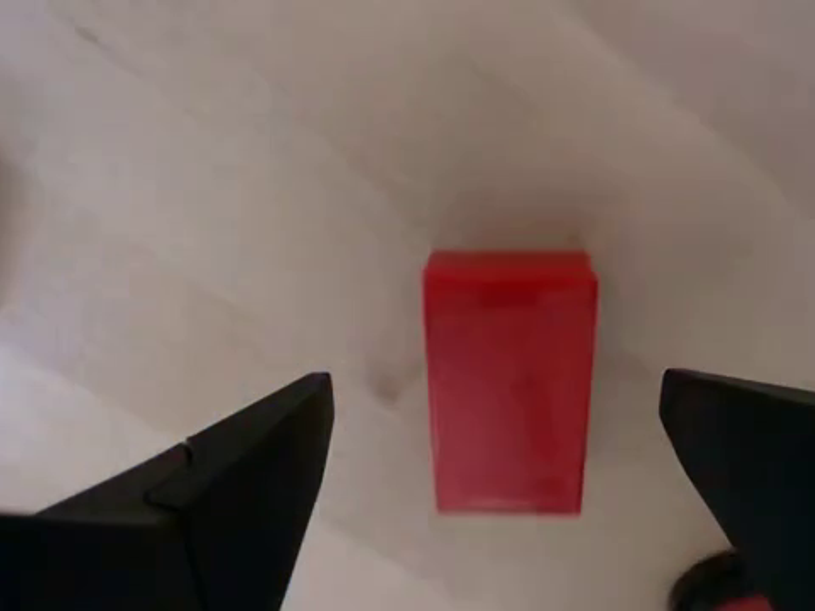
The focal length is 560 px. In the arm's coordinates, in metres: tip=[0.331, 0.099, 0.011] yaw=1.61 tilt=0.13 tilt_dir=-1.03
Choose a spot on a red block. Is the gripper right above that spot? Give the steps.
Red block: pixel (510, 377)
Where the gripper would land: (507, 378)
Gap right in the image ≈ 0.001 m
Gap up in the image ≈ 0.000 m
Image right, in the arm's axes = (cos(yaw), sin(yaw)) = (cos(1.61), sin(1.61)) = (-0.039, 0.999)
Image up, in the arm's axes = (-sin(yaw), cos(yaw)) = (-0.999, -0.039)
Move = gap right · image right + gap up · image up = 0.001 · (-0.039, 0.999) + 0.000 · (-0.999, -0.039) = (0.000, 0.001) m
Goal = tip + move = (0.331, 0.099) + (0.000, 0.001) = (0.331, 0.100) m
Length of the move = √(0.000² + 0.001²) = 0.001 m
Lined up (within 0.02 m)? 0.001 < 0.02, so yes
